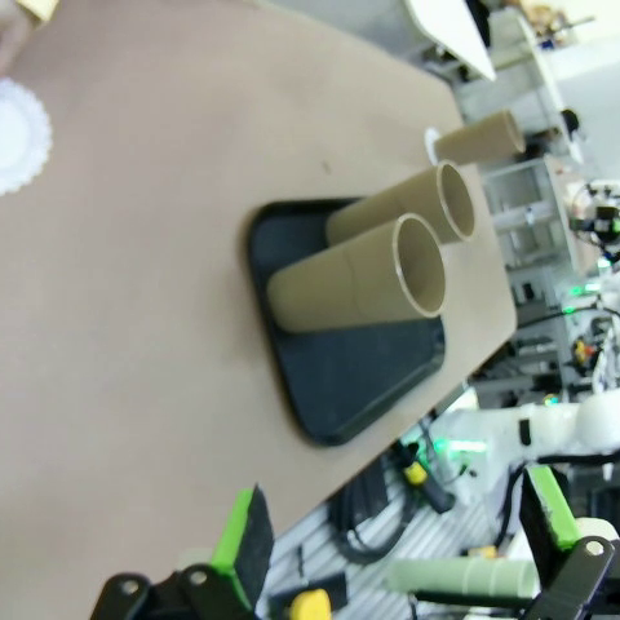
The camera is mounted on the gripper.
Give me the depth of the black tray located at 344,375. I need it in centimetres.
52.0 cm
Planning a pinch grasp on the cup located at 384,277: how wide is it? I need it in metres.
0.071 m
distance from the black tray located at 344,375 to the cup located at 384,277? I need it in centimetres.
19.5 cm
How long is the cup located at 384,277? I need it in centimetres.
16.5 cm
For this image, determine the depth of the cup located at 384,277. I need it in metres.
0.353 m
